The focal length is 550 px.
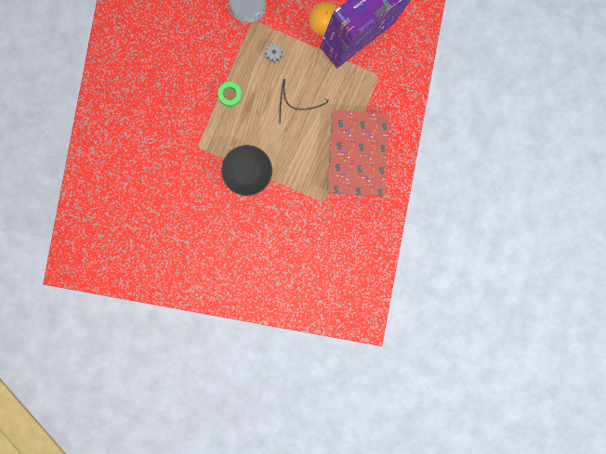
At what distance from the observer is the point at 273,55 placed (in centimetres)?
128.7

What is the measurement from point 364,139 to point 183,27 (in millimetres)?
501

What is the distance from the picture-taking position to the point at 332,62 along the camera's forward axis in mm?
1317

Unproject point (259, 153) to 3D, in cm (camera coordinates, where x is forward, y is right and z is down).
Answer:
(128.0, -10.0, -17.0)

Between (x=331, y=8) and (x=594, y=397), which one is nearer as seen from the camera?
(x=331, y=8)

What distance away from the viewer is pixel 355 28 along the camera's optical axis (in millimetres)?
1108

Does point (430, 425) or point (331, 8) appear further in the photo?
point (430, 425)

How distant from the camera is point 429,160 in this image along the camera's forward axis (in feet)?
6.64

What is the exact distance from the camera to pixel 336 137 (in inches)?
50.91

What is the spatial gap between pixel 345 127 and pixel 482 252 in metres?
0.97

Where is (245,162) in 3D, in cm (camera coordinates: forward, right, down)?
(129.6, -13.4, -15.3)

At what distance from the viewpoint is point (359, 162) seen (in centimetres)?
129.8

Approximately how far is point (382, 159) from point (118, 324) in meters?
1.15

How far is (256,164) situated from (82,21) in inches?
42.49

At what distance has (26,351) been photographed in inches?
74.28

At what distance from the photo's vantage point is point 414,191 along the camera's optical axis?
2017mm

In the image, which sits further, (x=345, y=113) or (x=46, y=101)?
(x=46, y=101)
